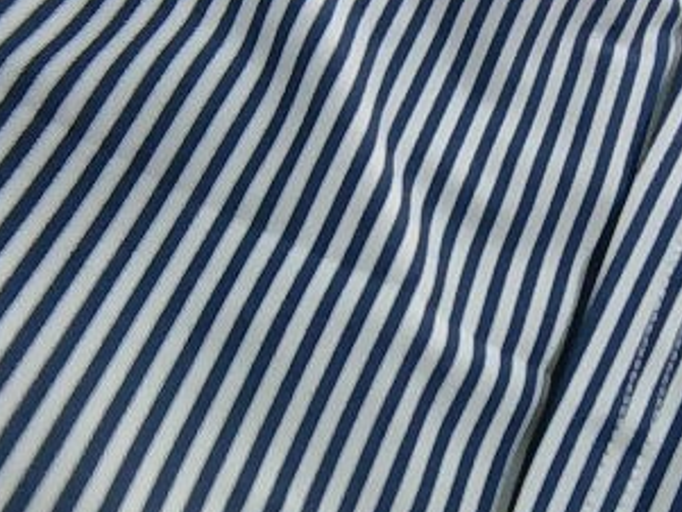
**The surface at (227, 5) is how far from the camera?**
roughly 0.23 metres

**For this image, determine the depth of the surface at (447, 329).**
roughly 0.20 metres

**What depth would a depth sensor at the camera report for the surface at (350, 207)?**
roughly 0.21 metres

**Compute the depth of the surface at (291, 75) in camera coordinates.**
roughly 0.22 metres

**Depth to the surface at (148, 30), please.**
roughly 0.22 metres

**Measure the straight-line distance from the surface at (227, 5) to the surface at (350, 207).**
roughly 0.05 metres

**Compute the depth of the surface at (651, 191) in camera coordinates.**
roughly 0.22 metres

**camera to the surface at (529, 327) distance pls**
roughly 0.21 metres

